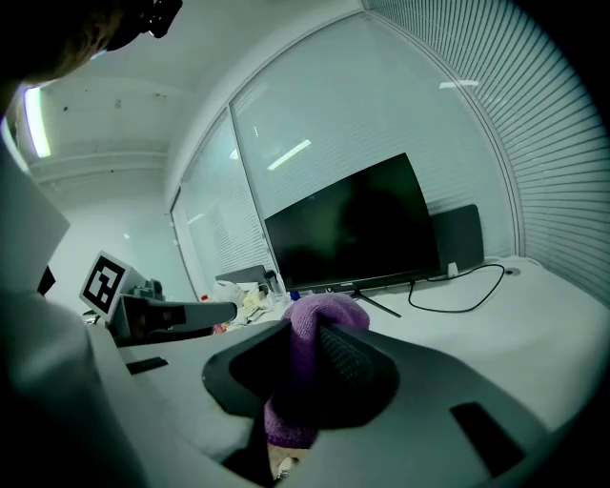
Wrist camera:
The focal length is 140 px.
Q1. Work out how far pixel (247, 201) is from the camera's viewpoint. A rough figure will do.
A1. Along the camera's viewing axis, pixel (247, 201) is 0.92 m out.

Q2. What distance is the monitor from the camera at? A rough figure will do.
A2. The distance from the camera to the monitor is 0.47 m.

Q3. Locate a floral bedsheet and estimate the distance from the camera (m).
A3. I can't find the floral bedsheet in this picture.

